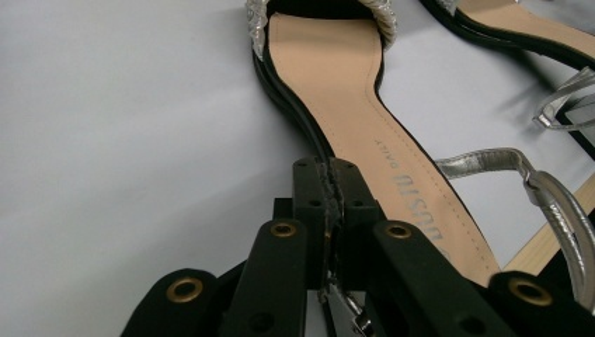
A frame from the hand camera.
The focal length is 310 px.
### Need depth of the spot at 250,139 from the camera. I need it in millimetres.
160

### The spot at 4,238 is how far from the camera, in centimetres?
11.4

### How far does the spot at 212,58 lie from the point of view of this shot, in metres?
0.176

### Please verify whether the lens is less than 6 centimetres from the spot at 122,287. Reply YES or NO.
NO

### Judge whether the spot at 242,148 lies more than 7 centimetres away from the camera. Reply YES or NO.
YES

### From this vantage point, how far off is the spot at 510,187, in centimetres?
19.9

